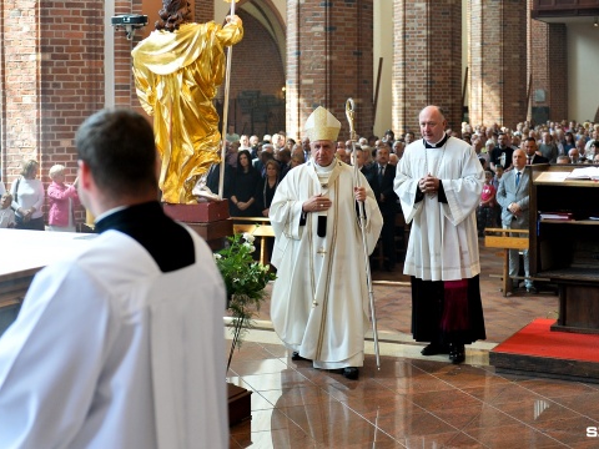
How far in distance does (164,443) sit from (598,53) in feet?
110

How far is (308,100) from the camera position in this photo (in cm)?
1629

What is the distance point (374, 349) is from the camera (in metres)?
7.69

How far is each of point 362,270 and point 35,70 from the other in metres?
4.37

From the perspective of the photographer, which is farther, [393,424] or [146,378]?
[393,424]

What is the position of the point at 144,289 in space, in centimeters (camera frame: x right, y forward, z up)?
(-37, 256, -16)

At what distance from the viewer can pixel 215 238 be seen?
7.47 metres

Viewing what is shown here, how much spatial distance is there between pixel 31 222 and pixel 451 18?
12459 millimetres

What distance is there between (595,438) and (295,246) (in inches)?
102

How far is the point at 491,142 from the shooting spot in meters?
19.0

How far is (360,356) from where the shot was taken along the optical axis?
24.0 feet

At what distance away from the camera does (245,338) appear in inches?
335

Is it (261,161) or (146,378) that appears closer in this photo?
(146,378)

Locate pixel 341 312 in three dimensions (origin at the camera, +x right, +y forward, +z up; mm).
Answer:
(290, 7432, -611)

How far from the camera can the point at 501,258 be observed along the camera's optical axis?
45.9 ft

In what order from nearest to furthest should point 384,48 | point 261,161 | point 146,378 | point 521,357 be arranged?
point 146,378 → point 521,357 → point 261,161 → point 384,48

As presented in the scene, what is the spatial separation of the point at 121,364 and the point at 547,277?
18.7 feet

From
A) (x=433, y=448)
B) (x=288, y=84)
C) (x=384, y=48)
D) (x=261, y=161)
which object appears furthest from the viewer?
(x=384, y=48)

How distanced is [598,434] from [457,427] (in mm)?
782

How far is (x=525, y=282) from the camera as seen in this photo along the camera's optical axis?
451 inches

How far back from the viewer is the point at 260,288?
620 centimetres

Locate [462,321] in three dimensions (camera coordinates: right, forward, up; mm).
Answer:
(1180, 7766, -701)

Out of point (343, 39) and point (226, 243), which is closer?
point (226, 243)
